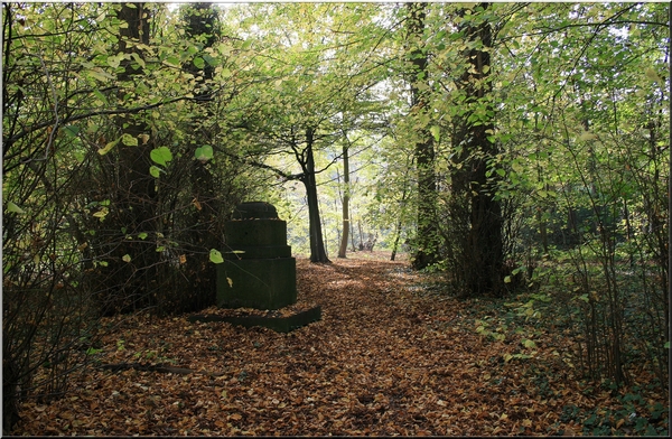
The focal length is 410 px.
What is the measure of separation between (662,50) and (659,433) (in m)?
4.93

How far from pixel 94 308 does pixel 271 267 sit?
2.70 m

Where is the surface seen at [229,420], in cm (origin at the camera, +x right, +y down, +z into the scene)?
(-88, 166, 342)

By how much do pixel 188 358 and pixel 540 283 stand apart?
515cm

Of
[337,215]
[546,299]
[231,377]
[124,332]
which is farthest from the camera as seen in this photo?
[337,215]

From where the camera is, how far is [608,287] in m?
3.40

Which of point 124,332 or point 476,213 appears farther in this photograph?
point 476,213

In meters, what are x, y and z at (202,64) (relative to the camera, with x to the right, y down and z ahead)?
(-0.86, -1.00, 2.66)

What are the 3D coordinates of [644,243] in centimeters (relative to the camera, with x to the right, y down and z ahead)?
(252, 20, 339)

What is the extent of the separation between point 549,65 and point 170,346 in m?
5.73

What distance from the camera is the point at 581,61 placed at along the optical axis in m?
5.56

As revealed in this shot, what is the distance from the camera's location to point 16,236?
2.78 metres

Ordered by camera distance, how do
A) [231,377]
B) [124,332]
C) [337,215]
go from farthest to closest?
1. [337,215]
2. [124,332]
3. [231,377]

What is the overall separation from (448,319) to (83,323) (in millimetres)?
4864

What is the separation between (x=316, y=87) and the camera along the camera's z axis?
8.80m

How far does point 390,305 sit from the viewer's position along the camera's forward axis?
7945 millimetres

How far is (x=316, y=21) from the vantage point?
34.6 feet

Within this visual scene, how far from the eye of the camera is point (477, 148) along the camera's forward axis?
6367mm

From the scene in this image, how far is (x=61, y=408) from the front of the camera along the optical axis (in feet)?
10.8

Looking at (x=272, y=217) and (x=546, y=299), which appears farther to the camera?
(x=272, y=217)

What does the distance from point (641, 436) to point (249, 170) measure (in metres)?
7.73

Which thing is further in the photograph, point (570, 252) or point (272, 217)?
point (272, 217)

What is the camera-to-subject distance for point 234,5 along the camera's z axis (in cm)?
1277
